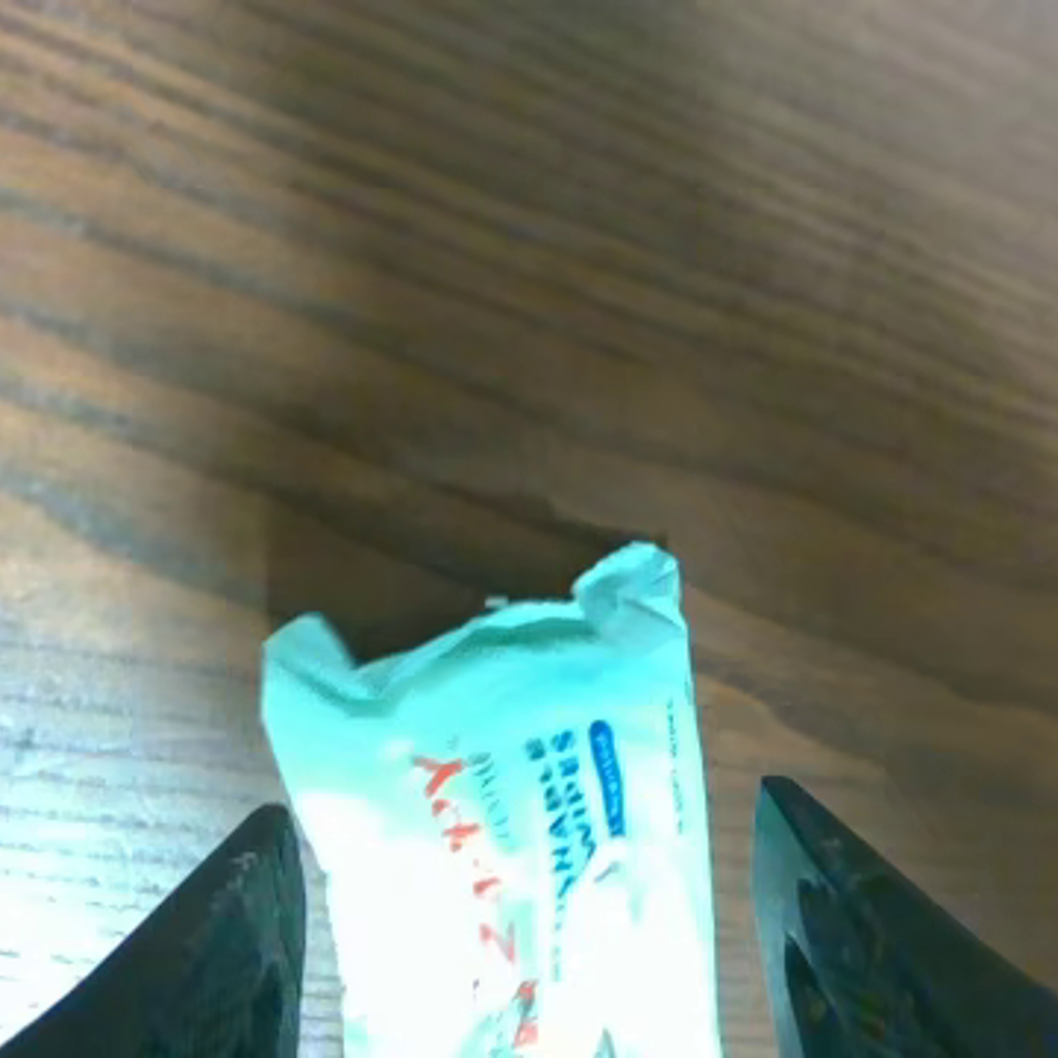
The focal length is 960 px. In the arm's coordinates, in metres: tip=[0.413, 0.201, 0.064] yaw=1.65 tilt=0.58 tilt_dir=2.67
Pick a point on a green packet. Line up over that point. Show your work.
Green packet: at (492, 765)
Where the gripper would land: (404, 789)
Gap right in the image ~ 0.013 m
Gap up in the image ~ 0.003 m
Image right, in the arm's axes = (cos(yaw), sin(yaw)) = (cos(1.65), sin(1.65)) = (-0.079, 0.997)
Image up, in the arm's axes = (-sin(yaw), cos(yaw)) = (-0.997, -0.079)
Move = gap right * image right + gap up * image up = 0.013 * (-0.079, 0.997) + 0.003 * (-0.997, -0.079) = (-0.004, 0.013) m
Goal = tip + move = (0.413, 0.201) + (-0.004, 0.013) = (0.409, 0.214) m
Length of the move = sqrt((-0.004)**2 + 0.013**2) = 0.014 m
Lined up already (within 0.02 m)? 0.014 < 0.02, so yes
